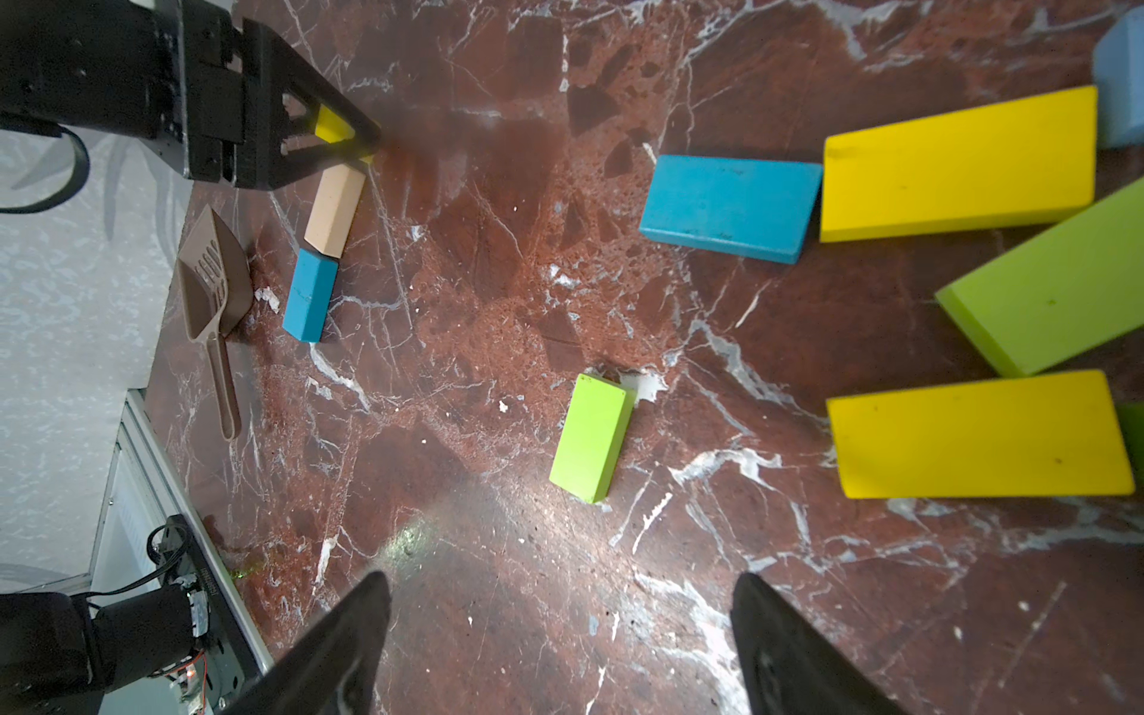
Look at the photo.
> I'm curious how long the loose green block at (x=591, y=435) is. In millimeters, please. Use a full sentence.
The longest measurement of the loose green block at (x=591, y=435) is around 50 mm.
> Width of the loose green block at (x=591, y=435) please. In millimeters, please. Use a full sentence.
The breadth of the loose green block at (x=591, y=435) is about 26 mm.
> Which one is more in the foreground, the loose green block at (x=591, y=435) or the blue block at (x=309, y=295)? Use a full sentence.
Between the loose green block at (x=591, y=435) and the blue block at (x=309, y=295), the one that comes first in depth is the loose green block.
